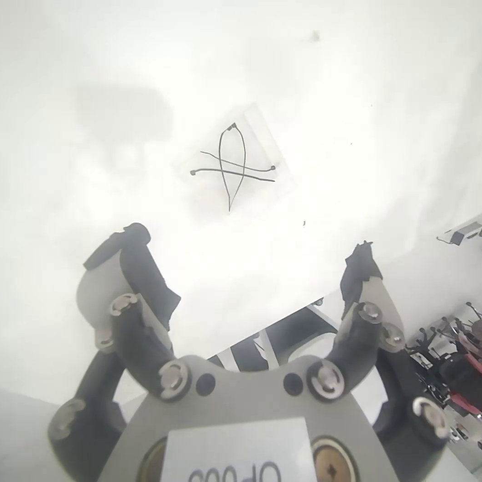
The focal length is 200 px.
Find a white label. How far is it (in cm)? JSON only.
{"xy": [272, 451], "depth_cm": 4.7}
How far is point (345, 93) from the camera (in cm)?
23.6
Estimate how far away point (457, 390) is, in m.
2.42
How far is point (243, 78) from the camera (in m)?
0.20
